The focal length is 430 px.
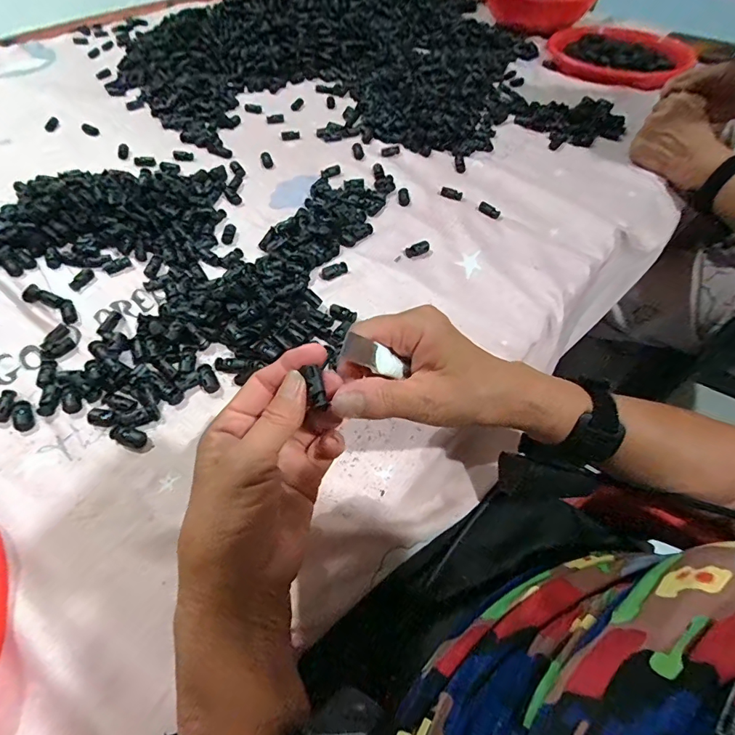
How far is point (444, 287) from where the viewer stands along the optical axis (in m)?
0.46

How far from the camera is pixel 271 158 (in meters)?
0.58

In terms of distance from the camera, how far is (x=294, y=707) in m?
0.21

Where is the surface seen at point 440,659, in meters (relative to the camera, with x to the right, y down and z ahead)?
(0.044, 0.178, 0.262)

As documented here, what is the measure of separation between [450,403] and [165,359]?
0.27m

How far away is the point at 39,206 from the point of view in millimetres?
481

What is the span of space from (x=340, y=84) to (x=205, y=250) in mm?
444

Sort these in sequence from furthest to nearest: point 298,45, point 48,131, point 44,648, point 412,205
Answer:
1. point 298,45
2. point 48,131
3. point 412,205
4. point 44,648

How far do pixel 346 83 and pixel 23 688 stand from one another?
824 millimetres

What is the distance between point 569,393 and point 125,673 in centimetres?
32.5

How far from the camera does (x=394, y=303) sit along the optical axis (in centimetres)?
44.5

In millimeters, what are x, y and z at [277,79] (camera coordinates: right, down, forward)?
(-152, -484, 723)

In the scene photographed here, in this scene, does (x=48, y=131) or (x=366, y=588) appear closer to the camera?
(x=366, y=588)

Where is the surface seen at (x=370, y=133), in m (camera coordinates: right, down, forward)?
(0.005, -0.345, 0.632)

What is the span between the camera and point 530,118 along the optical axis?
0.64 meters

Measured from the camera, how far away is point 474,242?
0.49 m

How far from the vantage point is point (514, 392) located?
27.0 cm

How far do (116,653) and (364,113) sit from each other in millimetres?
688

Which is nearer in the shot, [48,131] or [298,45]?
[48,131]

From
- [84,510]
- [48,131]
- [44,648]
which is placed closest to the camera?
[44,648]

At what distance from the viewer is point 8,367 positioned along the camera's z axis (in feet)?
1.26

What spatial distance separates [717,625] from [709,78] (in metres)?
0.68

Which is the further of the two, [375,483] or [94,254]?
[94,254]
